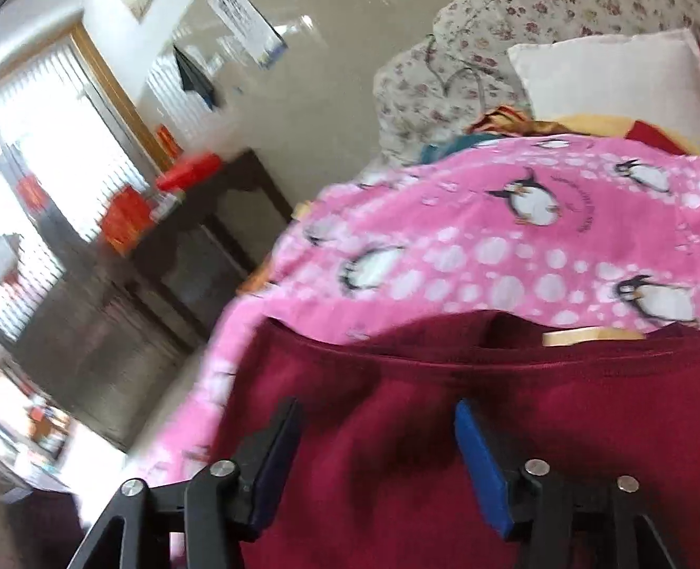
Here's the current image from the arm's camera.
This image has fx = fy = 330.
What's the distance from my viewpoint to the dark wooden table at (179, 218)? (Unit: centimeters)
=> 133
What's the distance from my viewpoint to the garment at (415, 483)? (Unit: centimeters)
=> 11
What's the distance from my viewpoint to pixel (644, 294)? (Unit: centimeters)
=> 12
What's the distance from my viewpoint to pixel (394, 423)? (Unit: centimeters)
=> 12
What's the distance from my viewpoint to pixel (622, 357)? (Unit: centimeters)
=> 8
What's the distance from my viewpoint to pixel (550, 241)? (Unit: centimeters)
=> 17
